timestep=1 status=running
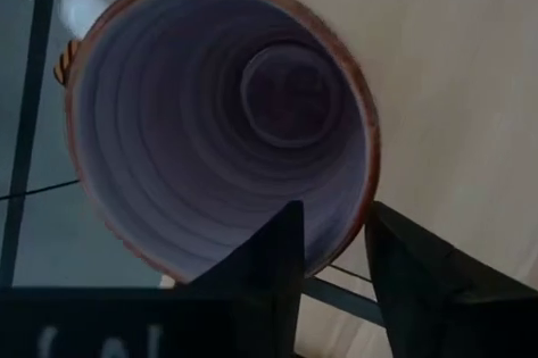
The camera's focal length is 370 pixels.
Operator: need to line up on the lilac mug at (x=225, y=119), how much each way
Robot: Left by 45 millimeters / up by 17 millimeters.
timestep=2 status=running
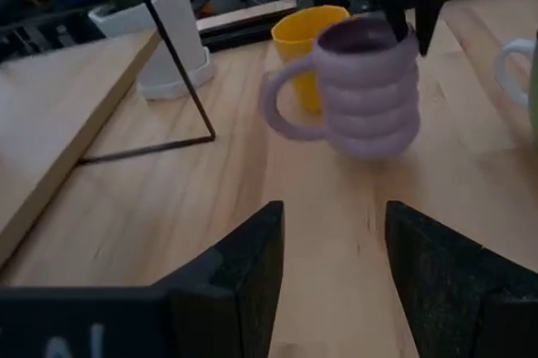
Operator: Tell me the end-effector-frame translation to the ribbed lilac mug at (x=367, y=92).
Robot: Right by 36 millimeters / up by 5 millimeters / forward by 187 millimeters.
